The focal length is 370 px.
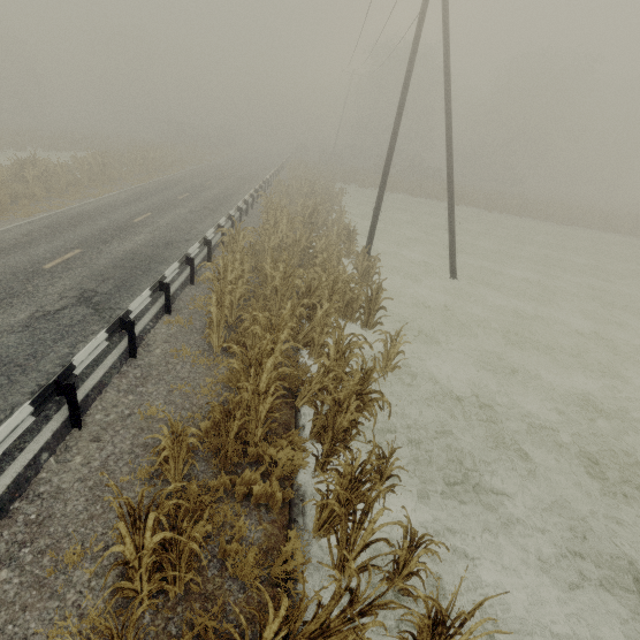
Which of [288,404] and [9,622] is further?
[288,404]

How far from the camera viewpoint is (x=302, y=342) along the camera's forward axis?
30.3 ft

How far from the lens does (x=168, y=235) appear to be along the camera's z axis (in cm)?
1425

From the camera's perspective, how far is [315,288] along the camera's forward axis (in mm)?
9470

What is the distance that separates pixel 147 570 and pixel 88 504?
67.7 inches

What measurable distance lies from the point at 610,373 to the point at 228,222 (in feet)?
51.6

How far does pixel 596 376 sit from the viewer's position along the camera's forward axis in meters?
11.1

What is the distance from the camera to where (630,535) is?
21.3 feet

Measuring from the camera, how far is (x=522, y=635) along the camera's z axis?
4.87 metres

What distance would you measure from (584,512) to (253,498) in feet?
18.8

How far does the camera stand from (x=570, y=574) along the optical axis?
570 cm

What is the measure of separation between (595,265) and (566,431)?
19.3m

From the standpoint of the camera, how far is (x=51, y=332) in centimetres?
748

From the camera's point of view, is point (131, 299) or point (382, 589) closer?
point (382, 589)

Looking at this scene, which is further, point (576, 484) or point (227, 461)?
point (576, 484)

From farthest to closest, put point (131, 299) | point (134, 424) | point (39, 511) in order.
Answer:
1. point (131, 299)
2. point (134, 424)
3. point (39, 511)

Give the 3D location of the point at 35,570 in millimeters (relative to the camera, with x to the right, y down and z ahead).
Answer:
(-3154, 2752, 4032)

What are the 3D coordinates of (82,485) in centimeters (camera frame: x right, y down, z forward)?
(-326, 224, 497)

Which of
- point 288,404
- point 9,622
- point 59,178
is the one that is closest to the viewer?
point 9,622

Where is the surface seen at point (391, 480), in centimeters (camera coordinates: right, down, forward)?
(122, 275, 657)

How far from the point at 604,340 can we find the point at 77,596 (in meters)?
16.0
